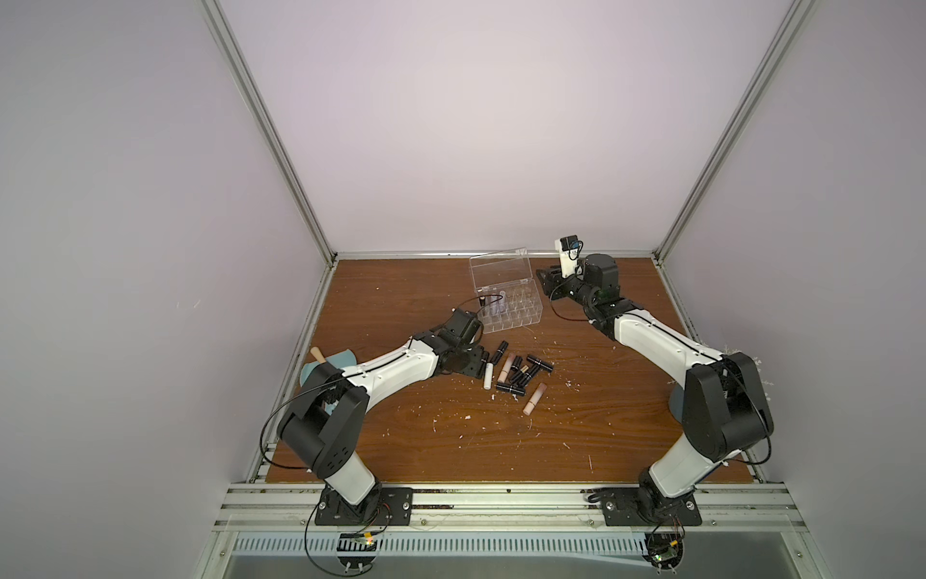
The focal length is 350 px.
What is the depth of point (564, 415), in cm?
87.8
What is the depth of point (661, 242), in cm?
122.6
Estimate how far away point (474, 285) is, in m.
1.02
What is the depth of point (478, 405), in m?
0.89
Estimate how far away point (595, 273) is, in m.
0.69
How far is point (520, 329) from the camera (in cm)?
104.2
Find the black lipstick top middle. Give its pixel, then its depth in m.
(503, 346), 0.987 m
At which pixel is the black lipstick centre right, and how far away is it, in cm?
(522, 382), 91.7 cm
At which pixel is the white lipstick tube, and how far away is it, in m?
(488, 377), 0.931 m
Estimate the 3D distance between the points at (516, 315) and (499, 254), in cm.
19.5
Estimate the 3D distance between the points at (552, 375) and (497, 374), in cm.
15.0
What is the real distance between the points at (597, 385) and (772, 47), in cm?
87.4
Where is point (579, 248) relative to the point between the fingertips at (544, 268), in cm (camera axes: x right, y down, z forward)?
5.1, -3.6, -12.9
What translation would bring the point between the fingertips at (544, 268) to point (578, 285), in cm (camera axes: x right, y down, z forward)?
4.8, 4.5, -13.0
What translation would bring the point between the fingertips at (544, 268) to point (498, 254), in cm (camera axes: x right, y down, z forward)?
-10.8, -4.8, 13.7
